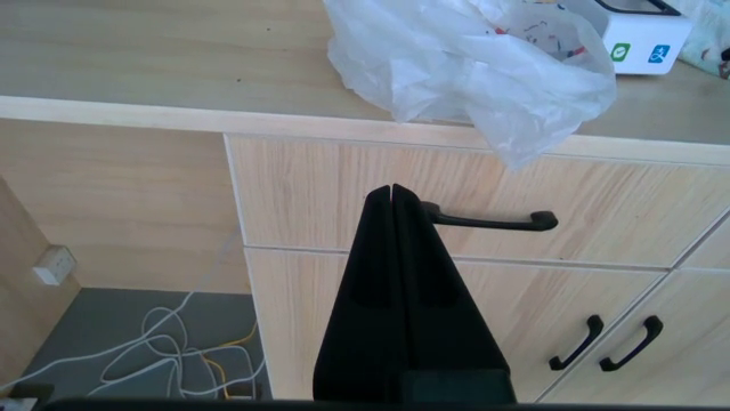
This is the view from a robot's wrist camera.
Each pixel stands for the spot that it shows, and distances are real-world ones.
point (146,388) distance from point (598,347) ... 1.06 m
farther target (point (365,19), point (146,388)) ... point (146,388)
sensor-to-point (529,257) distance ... 0.37 m
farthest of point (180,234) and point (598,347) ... point (180,234)
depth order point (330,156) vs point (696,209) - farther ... point (696,209)
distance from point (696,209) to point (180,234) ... 1.06 m
